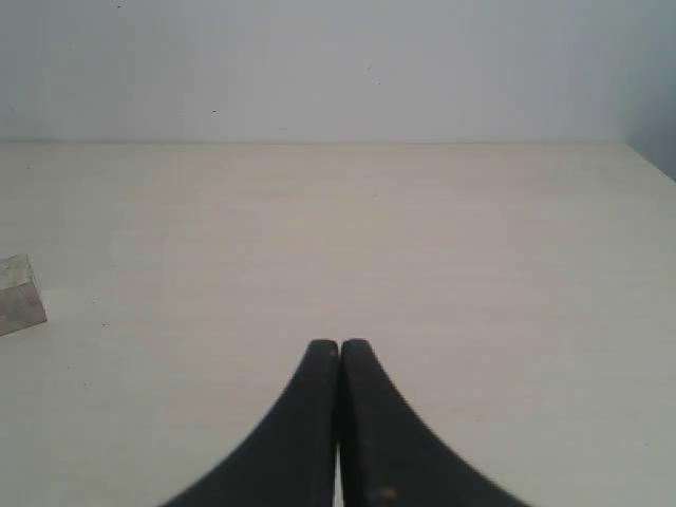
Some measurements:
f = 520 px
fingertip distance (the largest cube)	348 mm
